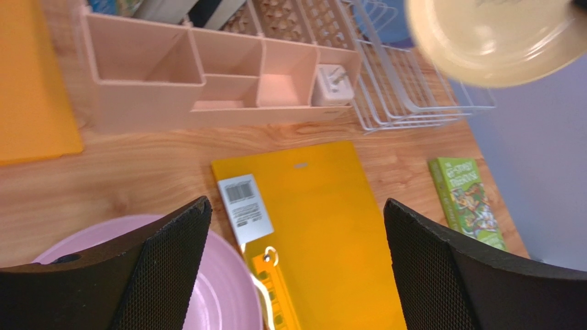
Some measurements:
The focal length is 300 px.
The pink plate at pixel (225, 310) has a depth from the camera of 28 cm.
From the image, the width of the barcode label at pixel (239, 190) is estimated at 4 cm.
The barcode label at pixel (239, 190) and the book at pixel (304, 212) differ in depth, and the closer of them is the barcode label.
The estimated distance from the cream-yellow plate at pixel (498, 42) to the book at pixel (304, 212) is 28 cm.
The longest side of the barcode label at pixel (239, 190) is approximately 7 cm.
From the look of it, the cream-yellow plate at pixel (498, 42) is 31 cm from the camera.
